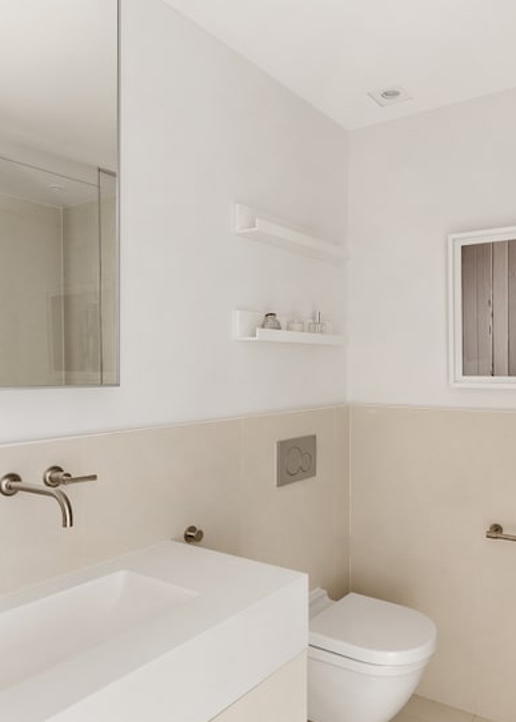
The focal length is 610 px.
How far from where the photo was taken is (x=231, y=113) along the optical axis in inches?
77.3

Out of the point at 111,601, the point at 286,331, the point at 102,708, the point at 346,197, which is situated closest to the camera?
the point at 102,708

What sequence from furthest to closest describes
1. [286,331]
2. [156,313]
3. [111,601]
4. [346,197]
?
[346,197]
[286,331]
[156,313]
[111,601]

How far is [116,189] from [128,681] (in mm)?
1108

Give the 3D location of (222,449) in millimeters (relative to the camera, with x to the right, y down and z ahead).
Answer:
(-103, 269, 1831)

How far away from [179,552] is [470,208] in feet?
5.16

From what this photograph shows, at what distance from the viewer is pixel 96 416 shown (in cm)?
153

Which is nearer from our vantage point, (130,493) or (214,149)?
(130,493)

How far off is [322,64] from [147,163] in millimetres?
765

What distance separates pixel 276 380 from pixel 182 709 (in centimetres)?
126

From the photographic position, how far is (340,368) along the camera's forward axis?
247 cm

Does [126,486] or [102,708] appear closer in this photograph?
[102,708]

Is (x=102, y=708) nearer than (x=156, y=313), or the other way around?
(x=102, y=708)

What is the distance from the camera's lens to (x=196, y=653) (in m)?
1.00

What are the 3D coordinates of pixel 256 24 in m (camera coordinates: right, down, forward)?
(0.01, -0.96, 1.85)

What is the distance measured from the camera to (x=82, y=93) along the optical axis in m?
1.50

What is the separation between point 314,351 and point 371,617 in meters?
0.97

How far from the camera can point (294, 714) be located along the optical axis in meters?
1.22

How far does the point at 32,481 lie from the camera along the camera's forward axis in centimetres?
136

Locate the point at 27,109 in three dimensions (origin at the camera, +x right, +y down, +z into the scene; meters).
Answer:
(-0.48, -0.52, 1.40)

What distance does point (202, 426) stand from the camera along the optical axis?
177 cm

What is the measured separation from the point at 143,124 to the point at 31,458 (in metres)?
0.89

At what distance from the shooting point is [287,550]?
6.86ft
